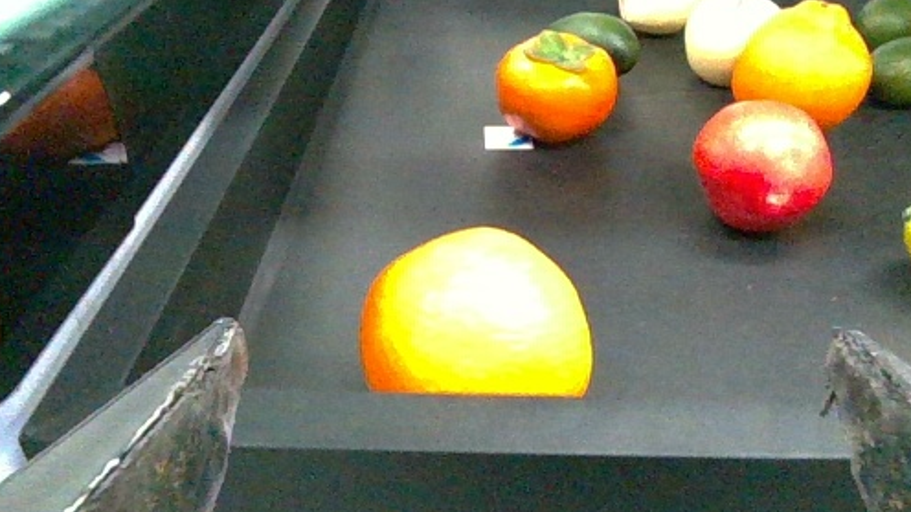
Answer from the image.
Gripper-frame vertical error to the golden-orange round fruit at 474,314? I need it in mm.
down: 110
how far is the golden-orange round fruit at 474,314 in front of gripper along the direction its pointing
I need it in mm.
141
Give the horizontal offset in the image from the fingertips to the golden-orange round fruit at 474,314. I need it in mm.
left: 6
